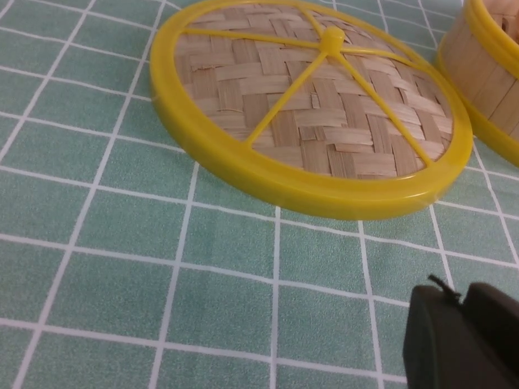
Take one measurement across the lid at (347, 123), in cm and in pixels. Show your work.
Actual size ≈ 20.4 cm
Opposite edges: (150, 52), (465, 165)
Size in the image = √((465 - 150)² + (165 - 52)²) = 335 px
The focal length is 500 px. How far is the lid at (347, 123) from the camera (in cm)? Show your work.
Depth = focal length · actual size / size in the image = 500 · 20.4 / 335 = 30.4 cm
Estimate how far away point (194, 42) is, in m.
0.32
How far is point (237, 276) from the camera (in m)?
0.23
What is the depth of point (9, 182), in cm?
23.6
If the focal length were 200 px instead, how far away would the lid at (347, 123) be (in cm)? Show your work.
Depth = focal length · actual size / size in the image = 200 · 20.4 / 335 = 12.2 cm
